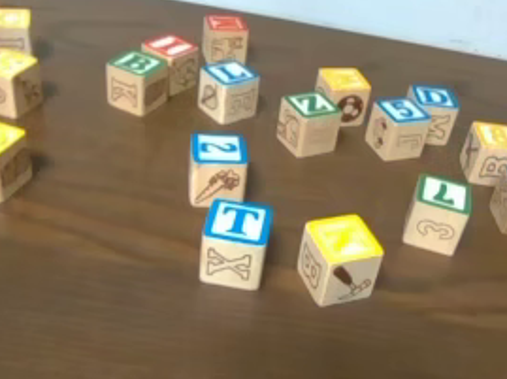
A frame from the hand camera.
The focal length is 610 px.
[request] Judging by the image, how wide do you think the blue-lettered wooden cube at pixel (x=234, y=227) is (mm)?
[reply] 30 mm
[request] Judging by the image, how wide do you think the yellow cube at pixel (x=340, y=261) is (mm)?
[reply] 43 mm
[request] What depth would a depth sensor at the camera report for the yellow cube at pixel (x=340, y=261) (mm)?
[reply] About 280 mm from the camera.
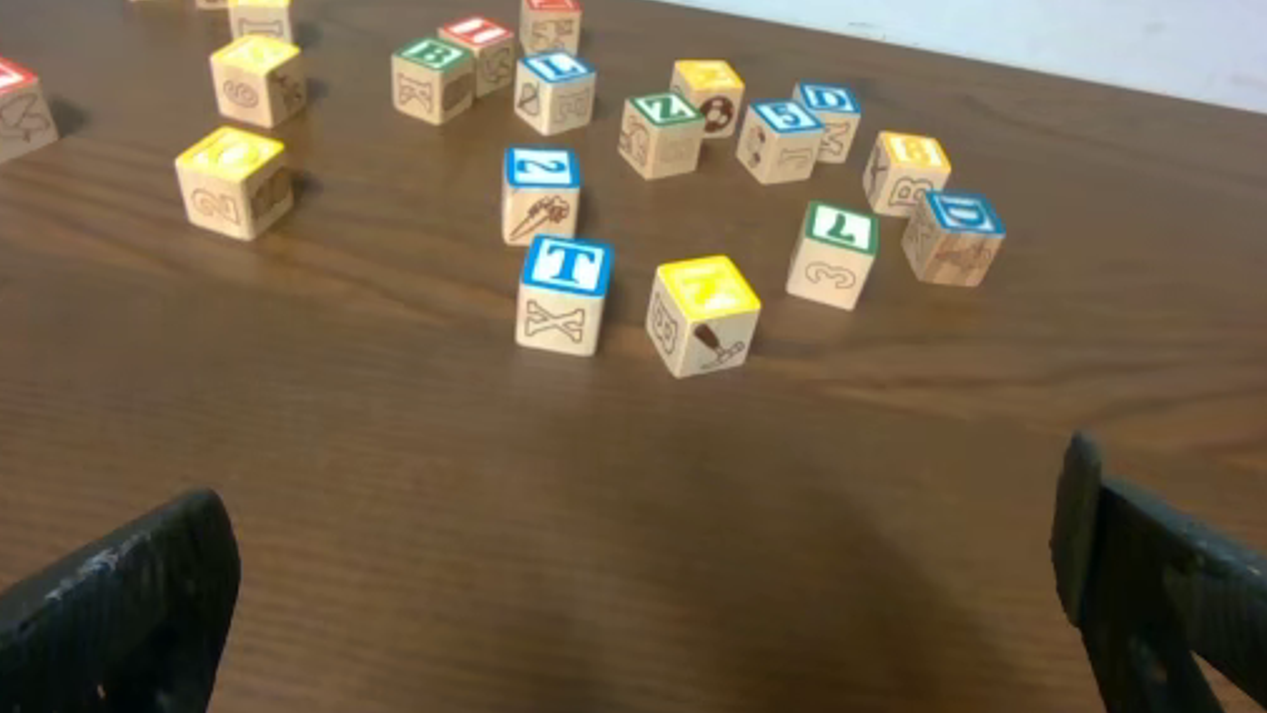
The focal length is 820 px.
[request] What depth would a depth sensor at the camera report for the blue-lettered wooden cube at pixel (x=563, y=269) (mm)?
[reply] About 286 mm from the camera.
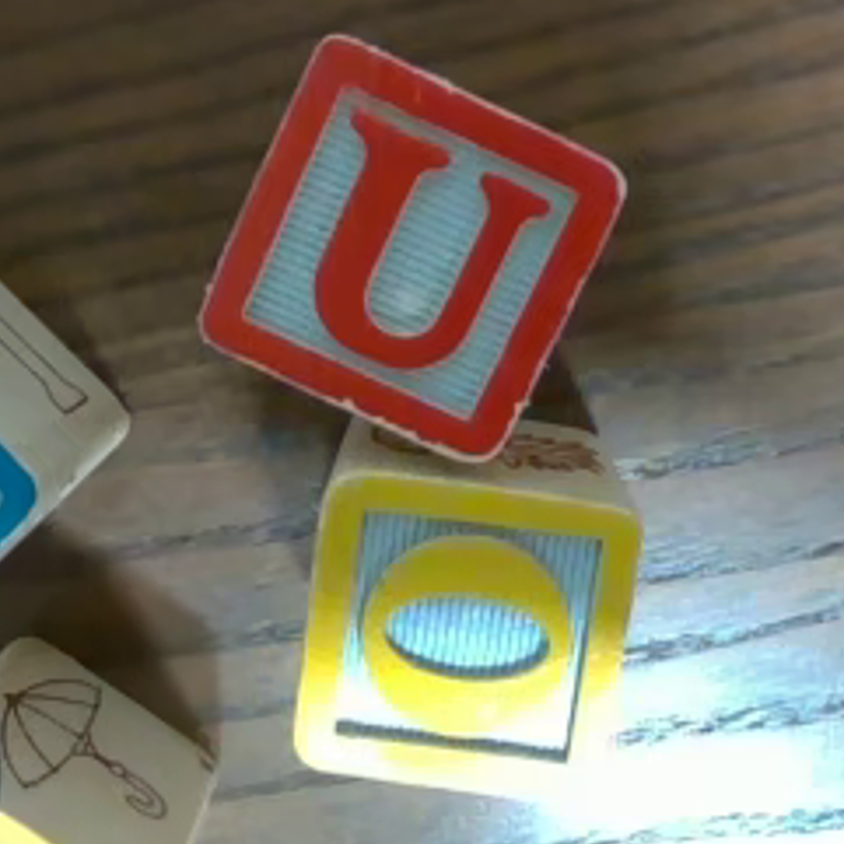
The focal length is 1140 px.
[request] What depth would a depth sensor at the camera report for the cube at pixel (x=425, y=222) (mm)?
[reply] About 100 mm from the camera.
